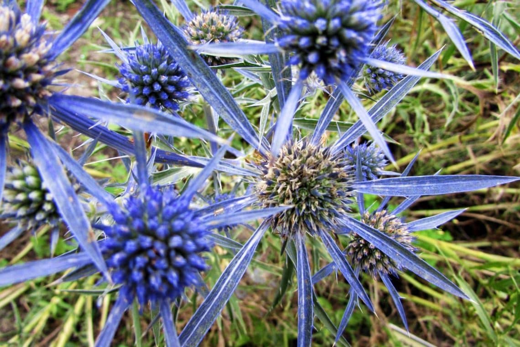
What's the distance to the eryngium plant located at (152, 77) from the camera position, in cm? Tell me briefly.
The eryngium plant located at (152, 77) is at a depth of 11.0 cm.

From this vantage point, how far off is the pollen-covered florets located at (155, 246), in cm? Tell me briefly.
Looking through the camera, the pollen-covered florets located at (155, 246) is about 8.1 cm away.

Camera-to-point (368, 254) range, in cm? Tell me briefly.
The depth of point (368, 254) is 11.8 cm.

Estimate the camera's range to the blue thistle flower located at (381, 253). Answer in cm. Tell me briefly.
The blue thistle flower located at (381, 253) lies at roughly 11.6 cm from the camera.

